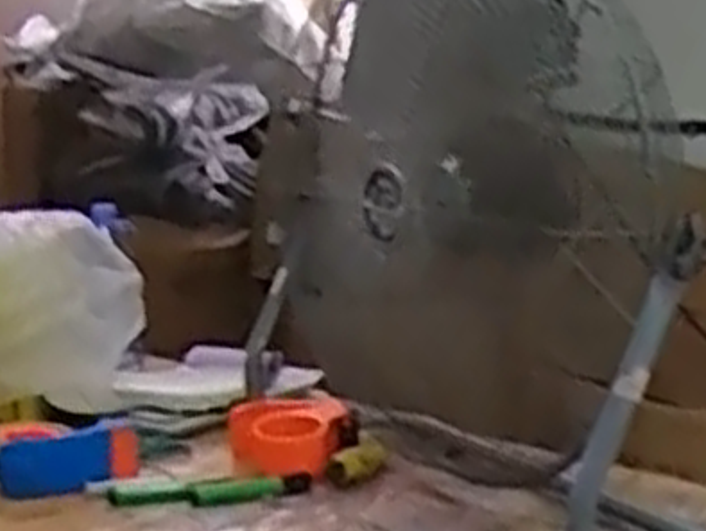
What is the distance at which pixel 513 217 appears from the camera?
4.349 feet

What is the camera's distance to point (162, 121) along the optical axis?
280.7cm

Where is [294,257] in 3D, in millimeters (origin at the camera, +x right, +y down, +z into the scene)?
(-67, -9, 1562)

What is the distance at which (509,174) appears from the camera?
1306mm

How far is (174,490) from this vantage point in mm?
1388

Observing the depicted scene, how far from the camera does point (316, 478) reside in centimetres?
141.8

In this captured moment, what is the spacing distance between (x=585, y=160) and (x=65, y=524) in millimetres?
606

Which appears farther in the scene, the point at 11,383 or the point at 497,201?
the point at 11,383

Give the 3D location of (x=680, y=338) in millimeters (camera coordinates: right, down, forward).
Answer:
(454, 100, 1955)

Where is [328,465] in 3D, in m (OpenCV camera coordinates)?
(-0.026, 0.208, 1.429)

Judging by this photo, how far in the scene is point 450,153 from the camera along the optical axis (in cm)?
128.1

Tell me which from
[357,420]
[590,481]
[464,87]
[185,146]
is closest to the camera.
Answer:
[590,481]

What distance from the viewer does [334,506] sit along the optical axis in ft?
4.53

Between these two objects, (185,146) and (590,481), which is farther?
(185,146)

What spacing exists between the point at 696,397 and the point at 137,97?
138.5 centimetres

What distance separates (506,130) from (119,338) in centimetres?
62.7

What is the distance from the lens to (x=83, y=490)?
4.494 feet

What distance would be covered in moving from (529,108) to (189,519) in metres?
0.51

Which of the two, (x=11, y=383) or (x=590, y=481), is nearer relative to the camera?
(x=590, y=481)

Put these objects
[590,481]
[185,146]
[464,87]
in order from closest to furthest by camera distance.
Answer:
[590,481]
[464,87]
[185,146]

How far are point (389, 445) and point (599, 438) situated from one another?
0.47 meters

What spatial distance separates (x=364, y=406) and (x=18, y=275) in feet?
1.40

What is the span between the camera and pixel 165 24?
2817 mm
